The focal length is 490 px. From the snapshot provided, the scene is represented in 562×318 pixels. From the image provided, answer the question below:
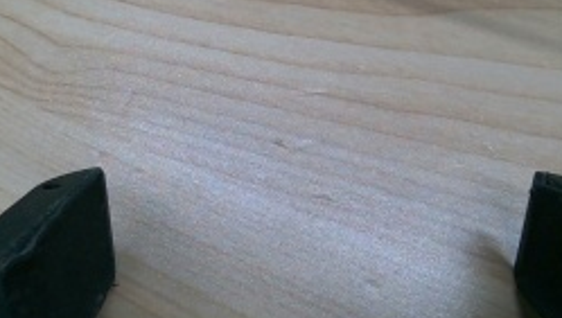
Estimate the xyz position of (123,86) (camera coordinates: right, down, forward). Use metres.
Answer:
(-0.039, -0.018, 0.121)

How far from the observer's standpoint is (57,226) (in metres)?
0.070

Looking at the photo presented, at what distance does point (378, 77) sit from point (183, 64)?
0.160ft

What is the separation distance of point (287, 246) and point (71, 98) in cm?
6.5

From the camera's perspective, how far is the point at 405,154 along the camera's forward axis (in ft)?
0.371

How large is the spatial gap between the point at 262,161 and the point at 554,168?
6.6 cm

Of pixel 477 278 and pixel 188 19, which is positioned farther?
pixel 188 19

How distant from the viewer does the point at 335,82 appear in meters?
0.123

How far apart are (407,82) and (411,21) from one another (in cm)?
2.1

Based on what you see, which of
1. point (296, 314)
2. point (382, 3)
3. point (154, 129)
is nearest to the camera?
point (296, 314)

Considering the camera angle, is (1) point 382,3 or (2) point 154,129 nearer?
(2) point 154,129

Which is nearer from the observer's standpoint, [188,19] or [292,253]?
[292,253]

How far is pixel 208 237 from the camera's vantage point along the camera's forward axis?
0.337ft

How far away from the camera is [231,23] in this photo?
13.2cm

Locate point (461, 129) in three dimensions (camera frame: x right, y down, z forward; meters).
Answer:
(0.043, -0.007, 0.117)

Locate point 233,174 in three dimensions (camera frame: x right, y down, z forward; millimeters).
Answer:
(-11, 4, 110)

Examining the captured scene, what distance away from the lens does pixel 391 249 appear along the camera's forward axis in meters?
0.102

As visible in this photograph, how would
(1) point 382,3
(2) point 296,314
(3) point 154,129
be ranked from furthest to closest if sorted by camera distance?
1. (1) point 382,3
2. (3) point 154,129
3. (2) point 296,314

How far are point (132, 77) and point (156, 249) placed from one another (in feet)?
0.151

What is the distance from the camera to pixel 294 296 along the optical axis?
0.318 feet

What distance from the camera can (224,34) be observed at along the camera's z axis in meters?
0.130

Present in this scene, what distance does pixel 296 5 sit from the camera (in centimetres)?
13.5
